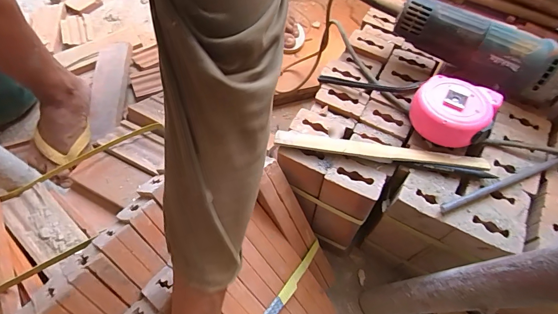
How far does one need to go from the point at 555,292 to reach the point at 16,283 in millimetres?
549

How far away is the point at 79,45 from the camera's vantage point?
2.557ft

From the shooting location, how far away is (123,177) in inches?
21.20

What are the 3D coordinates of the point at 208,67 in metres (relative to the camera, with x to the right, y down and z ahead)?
(-0.043, -0.054, 0.210)

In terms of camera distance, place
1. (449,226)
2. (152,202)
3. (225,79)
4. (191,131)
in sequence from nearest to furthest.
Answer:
(225,79)
(191,131)
(449,226)
(152,202)

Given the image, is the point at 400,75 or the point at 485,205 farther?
the point at 400,75

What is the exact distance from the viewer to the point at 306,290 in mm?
453

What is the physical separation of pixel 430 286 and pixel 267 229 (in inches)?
7.60

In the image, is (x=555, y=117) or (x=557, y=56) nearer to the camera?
(x=557, y=56)

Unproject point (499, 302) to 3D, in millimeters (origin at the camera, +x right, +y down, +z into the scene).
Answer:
(190, 125, 291)

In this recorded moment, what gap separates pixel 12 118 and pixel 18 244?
32.3 centimetres

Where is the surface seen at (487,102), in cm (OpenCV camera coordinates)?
(23.3, -6.1, 37.8)

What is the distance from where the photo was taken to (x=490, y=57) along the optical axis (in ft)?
1.30

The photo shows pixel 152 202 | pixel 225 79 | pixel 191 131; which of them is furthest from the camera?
pixel 152 202

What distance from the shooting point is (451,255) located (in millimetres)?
408

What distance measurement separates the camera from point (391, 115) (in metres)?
0.43

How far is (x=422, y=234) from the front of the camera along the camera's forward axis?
0.40m

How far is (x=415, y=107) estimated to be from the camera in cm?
39.5

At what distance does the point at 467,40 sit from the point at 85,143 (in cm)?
61.8

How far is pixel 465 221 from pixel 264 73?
0.876 feet

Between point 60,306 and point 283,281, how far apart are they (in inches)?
9.43

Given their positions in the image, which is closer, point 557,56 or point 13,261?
point 557,56

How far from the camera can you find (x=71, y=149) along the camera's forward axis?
0.60 m
